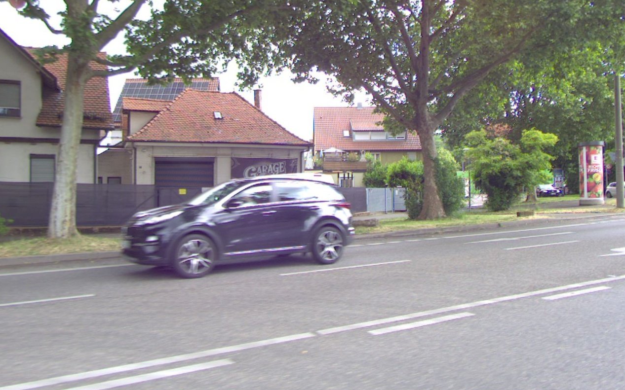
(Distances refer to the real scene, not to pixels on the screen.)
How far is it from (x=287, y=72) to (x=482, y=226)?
375 inches

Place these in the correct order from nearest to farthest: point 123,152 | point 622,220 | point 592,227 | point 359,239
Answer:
point 359,239, point 592,227, point 622,220, point 123,152

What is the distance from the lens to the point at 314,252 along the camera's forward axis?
416 inches

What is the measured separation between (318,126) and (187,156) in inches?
1477

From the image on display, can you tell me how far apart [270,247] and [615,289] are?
513 cm

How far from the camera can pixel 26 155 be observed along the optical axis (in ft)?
56.5

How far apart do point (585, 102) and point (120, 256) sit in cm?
3687

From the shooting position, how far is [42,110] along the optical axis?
17.2m

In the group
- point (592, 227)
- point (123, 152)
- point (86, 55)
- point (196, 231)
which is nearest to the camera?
point (196, 231)

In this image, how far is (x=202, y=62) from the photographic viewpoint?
16673mm

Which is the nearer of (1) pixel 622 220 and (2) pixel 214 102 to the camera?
(1) pixel 622 220

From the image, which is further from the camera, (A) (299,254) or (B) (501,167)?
(B) (501,167)

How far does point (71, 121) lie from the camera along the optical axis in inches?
466

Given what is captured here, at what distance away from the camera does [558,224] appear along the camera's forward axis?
16726mm

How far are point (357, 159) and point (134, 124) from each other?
29.9 m

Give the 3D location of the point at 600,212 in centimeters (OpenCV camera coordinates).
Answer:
(1224, 71, 2172)

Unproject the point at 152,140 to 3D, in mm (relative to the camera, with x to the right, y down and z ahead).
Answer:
(-8219, -2682, 24282)

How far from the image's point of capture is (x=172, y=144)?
25099 mm

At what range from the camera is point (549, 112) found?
35.3 meters

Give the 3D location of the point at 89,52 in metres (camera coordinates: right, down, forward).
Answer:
(-5.19, -3.20, 10.88)

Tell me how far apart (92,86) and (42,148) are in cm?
339

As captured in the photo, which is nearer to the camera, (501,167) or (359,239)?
(359,239)

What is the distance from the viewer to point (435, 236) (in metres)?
13.8
